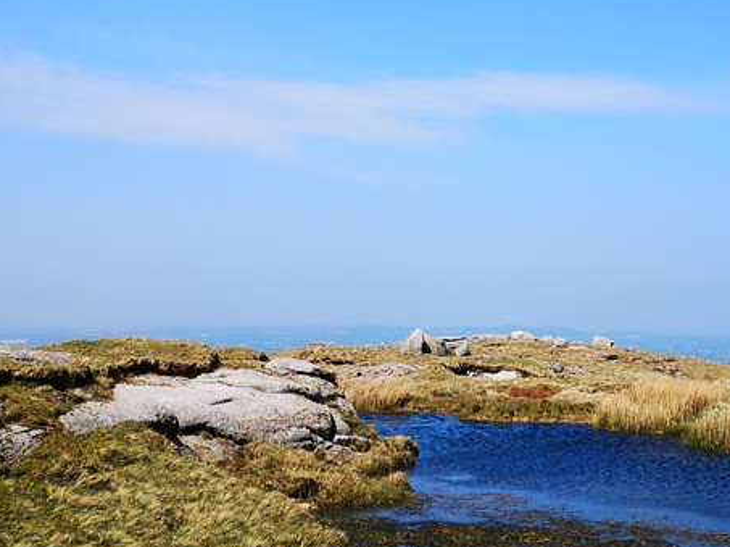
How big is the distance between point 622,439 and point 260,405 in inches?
789

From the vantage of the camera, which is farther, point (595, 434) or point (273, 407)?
point (595, 434)

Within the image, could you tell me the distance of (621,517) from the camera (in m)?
27.4

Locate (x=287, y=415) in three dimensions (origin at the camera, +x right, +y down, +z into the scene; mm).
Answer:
(-2600, 5002, 32513)

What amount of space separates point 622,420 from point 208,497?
1124 inches

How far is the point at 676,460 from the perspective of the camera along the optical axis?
3761cm

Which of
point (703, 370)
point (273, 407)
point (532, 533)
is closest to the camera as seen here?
point (532, 533)

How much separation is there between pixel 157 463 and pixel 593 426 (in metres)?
29.1

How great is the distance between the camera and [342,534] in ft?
74.9

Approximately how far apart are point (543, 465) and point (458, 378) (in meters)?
26.0

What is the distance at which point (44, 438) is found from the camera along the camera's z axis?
995 inches

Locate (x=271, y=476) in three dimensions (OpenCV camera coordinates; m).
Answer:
(-2.68, 6.09, 27.84)

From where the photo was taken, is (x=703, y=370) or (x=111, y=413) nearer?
(x=111, y=413)

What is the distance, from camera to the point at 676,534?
2487 centimetres

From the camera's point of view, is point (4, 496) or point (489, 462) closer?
point (4, 496)

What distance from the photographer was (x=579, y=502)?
1173 inches

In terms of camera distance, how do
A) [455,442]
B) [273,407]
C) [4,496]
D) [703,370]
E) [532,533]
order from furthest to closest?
[703,370] → [455,442] → [273,407] → [532,533] → [4,496]

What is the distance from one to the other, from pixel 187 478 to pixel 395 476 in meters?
8.96

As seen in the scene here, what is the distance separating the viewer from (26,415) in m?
26.1

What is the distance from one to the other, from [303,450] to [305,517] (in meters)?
6.95

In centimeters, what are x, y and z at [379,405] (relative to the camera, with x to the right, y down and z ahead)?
(112, 802, 5516)

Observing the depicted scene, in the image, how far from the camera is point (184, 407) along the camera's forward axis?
3090 cm

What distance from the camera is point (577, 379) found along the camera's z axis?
6443 cm
